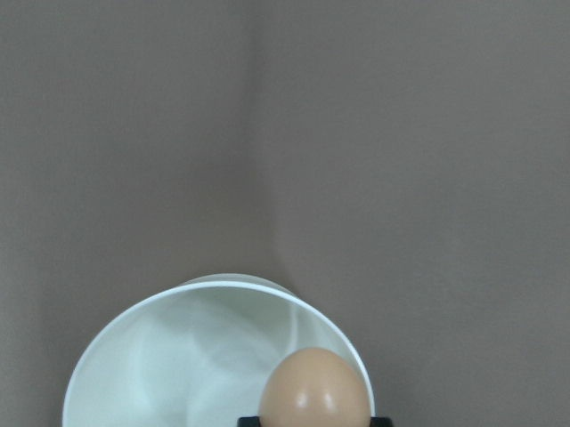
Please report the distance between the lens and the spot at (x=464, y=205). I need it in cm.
19.6 centimetres

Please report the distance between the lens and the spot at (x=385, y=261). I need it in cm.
19.9 centimetres

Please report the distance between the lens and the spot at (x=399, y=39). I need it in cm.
18.0 centimetres

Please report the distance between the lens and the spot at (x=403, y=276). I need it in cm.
20.1 centimetres

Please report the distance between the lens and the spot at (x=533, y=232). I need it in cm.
20.0 centimetres

